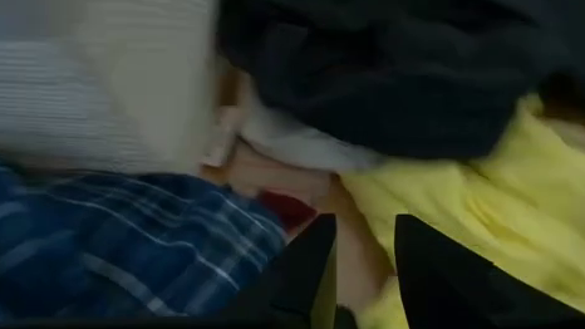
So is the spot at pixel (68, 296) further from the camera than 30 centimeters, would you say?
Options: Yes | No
No
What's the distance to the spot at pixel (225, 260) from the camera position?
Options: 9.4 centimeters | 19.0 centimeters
19.0 centimeters
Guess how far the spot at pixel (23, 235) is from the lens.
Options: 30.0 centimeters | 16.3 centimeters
16.3 centimeters
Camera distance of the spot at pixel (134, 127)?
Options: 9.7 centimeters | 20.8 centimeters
20.8 centimeters
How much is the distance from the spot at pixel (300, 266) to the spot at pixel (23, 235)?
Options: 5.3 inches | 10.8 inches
5.3 inches
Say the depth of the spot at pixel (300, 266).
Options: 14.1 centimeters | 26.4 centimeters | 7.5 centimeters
7.5 centimeters
